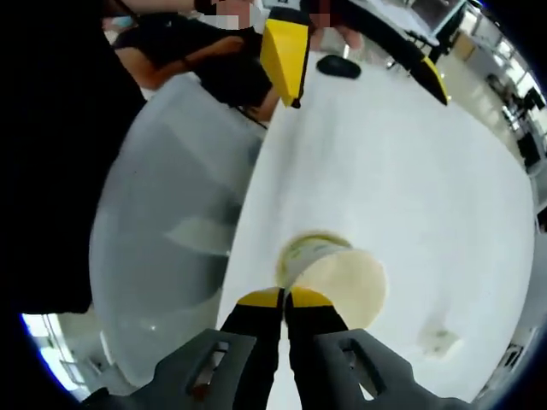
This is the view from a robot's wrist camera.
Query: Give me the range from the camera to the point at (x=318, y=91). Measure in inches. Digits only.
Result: 12
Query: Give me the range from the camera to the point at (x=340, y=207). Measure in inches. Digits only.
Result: 10
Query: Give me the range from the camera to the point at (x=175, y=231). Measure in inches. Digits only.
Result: 9
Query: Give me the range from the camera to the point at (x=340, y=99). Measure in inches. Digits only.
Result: 11
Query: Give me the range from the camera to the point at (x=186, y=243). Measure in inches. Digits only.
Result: 9
